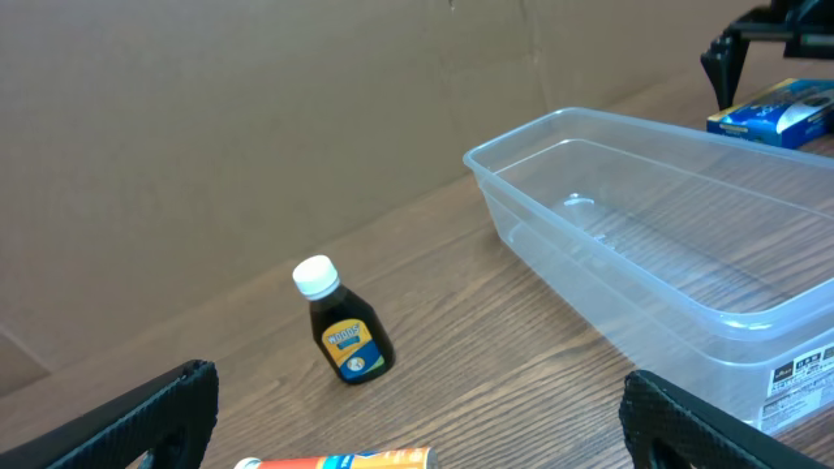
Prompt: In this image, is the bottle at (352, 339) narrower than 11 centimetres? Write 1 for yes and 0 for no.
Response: 1

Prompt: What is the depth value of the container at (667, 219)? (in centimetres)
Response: It's roughly 36.8 centimetres from the lens.

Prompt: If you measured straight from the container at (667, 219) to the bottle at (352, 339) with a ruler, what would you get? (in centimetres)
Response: About 28.8 centimetres apart.

